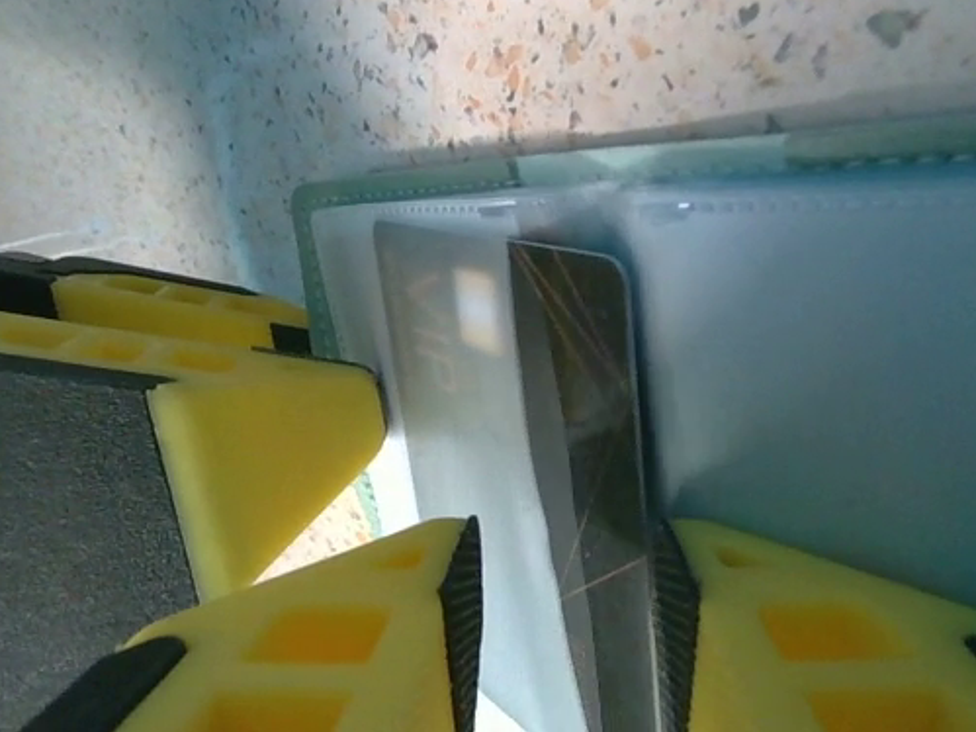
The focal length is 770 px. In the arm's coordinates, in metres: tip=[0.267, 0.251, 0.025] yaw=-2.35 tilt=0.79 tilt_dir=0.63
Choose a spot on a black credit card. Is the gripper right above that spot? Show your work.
Black credit card: pixel (581, 423)
Going straight down, the gripper lands at: (625, 516)
Offset right in the image ≈ -0.008 m
Offset up in the image ≈ 0.011 m
Image right, in the arm's axes = (cos(yaw), sin(yaw)) = (cos(-2.35), sin(-2.35)) = (-0.703, -0.711)
Image up, in the arm's axes = (-sin(yaw), cos(yaw)) = (0.711, -0.703)
Move = offset right · image right + offset up · image up = -0.008 · (-0.703, -0.711) + 0.011 · (0.711, -0.703) = (0.013, -0.002) m
Target = tip + move = (0.267, 0.251) + (0.013, -0.002) = (0.280, 0.249) m
Distance to move = √(0.013² + (-0.002)²) = 0.013 m
Lined up (within 0.02 m)? 0.013 < 0.02, so yes
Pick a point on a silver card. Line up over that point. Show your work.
Silver card: pixel (444, 361)
Going straight down, the gripper lands at: (625, 516)
Offset right in the image ≈ -0.040 m
Offset up in the image ≈ 0.009 m
Image right, in the arm's axes = (cos(yaw), sin(yaw)) = (cos(-2.35), sin(-2.35)) = (-0.703, -0.711)
Image up, in the arm's axes = (-sin(yaw), cos(yaw)) = (0.711, -0.703)
Move = offset right · image right + offset up · image up = -0.040 · (-0.703, -0.711) + 0.009 · (0.711, -0.703) = (0.035, 0.022) m
Target = tip + move = (0.267, 0.251) + (0.035, 0.022) = (0.302, 0.273) m
Distance to move = √(0.035² + 0.022²) = 0.041 m
Lined up before the move (within 0.02 m)? 0.041 ≥ 0.02, so no
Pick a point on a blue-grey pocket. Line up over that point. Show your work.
Blue-grey pocket: pixel (906, 361)
Going straight down, the gripper lands at: (625, 516)
Offset right in the image ≈ 0.032 m
Offset up in the image ≈ 0.033 m
Image right, in the arm's axes = (cos(yaw), sin(yaw)) = (cos(-2.35), sin(-2.35)) = (-0.703, -0.711)
Image up, in the arm's axes = (-sin(yaw), cos(yaw)) = (0.711, -0.703)
Move = offset right · image right + offset up · image up = 0.032 · (-0.703, -0.711) + 0.033 · (0.711, -0.703) = (0.001, -0.046) m
Target = tip + move = (0.267, 0.251) + (0.001, -0.046) = (0.268, 0.205) m
Distance to move = √(0.001² + (-0.046)²) = 0.046 m
Lined up before the move (within 0.02 m)? 0.046 ≥ 0.02, so no
